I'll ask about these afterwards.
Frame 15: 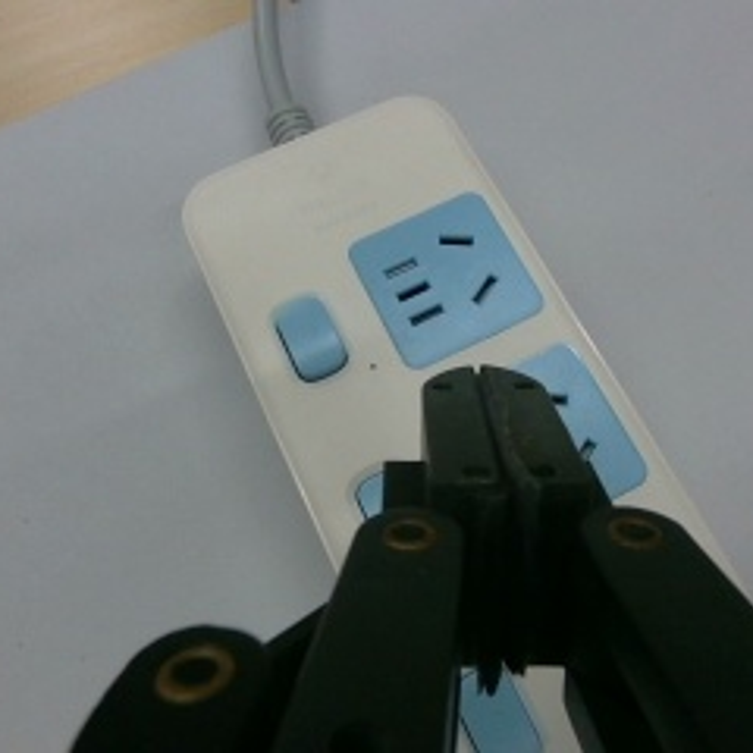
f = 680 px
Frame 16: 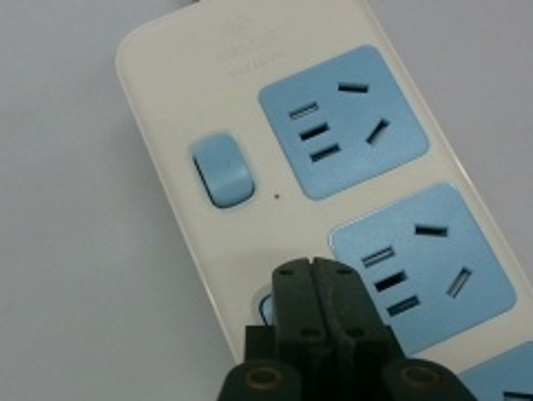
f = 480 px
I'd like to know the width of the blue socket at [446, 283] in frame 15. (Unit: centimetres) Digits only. 3.4
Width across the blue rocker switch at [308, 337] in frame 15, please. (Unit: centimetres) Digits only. 1.2
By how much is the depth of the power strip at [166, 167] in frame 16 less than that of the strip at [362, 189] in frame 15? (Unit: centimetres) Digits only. 3.8
